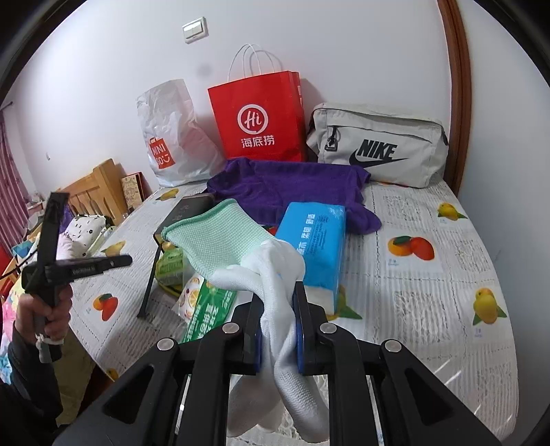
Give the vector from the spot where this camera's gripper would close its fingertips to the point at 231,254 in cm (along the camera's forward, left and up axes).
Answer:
(0.8, 3.3, 2.2)

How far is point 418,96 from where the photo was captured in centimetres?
42.6

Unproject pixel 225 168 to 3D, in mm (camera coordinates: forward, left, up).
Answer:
(557, 150, 180)

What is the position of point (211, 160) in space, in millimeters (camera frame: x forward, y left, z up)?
(579, 200, 216)

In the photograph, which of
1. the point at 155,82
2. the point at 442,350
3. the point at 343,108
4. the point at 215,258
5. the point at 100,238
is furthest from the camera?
the point at 100,238

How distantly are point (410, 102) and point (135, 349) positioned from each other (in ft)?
2.761

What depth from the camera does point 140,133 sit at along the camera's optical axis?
27.51 inches

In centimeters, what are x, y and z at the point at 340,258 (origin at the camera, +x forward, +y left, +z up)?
(25.5, -7.6, -3.2)

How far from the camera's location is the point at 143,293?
0.963ft

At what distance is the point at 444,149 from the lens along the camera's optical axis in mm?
406

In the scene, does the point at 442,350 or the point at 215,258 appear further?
the point at 442,350

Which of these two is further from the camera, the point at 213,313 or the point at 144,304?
the point at 144,304

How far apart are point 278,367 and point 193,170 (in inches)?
23.63

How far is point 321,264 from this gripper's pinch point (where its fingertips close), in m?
0.106

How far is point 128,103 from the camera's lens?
1.997ft

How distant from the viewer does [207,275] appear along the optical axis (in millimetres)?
128

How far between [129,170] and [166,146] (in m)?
0.572

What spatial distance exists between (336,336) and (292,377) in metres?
0.023

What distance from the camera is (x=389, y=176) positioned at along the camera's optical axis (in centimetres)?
43.7

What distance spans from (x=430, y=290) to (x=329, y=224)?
0.172 m

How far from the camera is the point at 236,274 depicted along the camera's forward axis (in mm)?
118

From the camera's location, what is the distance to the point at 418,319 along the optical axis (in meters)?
0.201

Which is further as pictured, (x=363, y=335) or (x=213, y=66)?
(x=213, y=66)

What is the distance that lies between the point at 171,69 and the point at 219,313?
2.620ft

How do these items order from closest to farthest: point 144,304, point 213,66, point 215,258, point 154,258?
1. point 215,258
2. point 144,304
3. point 154,258
4. point 213,66

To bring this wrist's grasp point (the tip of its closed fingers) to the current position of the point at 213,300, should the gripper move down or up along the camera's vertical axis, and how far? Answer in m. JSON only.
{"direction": "down", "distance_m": 0.037}

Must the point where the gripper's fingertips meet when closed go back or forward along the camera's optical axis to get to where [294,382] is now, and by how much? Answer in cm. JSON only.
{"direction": "back", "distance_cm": 6.4}
